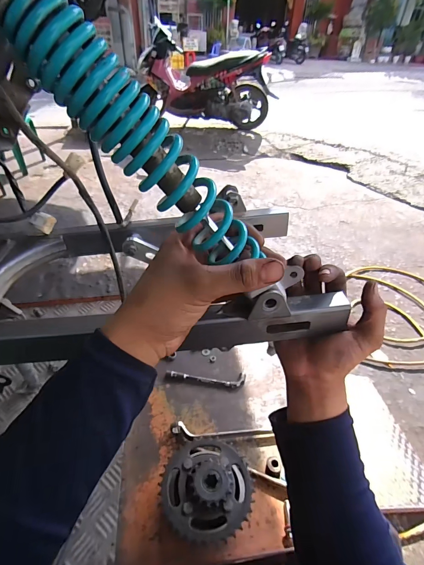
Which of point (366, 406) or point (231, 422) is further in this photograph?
point (366, 406)

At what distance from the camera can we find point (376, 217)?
2288 millimetres

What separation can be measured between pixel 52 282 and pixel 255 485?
56.85 inches

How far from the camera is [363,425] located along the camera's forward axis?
958 millimetres

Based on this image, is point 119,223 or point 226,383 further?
point 226,383

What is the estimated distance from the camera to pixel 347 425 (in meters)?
0.315

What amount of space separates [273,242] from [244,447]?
1.555 meters

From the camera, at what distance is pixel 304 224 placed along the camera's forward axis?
7.207 ft

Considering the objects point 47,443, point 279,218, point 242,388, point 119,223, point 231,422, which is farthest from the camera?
point 242,388

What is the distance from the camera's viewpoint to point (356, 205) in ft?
8.115

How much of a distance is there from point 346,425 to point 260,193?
248.9 centimetres

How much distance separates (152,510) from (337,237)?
1.954m

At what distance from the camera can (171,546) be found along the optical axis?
445 mm

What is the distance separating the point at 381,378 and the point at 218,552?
0.974m

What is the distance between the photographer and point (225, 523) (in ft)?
1.390

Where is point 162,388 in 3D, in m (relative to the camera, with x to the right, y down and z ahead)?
(-0.103, 0.221, 0.640)

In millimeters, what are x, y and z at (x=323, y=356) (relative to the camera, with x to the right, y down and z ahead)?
(108, 72, 296)

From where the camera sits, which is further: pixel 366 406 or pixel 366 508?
pixel 366 406

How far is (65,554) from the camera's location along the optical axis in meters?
0.432

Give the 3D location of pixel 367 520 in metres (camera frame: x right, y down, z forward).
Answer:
(0.149, 0.229, 0.295)

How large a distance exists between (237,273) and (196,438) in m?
0.401

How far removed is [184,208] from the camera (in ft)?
0.707

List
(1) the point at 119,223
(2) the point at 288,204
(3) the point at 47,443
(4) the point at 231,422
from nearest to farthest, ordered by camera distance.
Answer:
(3) the point at 47,443 → (1) the point at 119,223 → (4) the point at 231,422 → (2) the point at 288,204
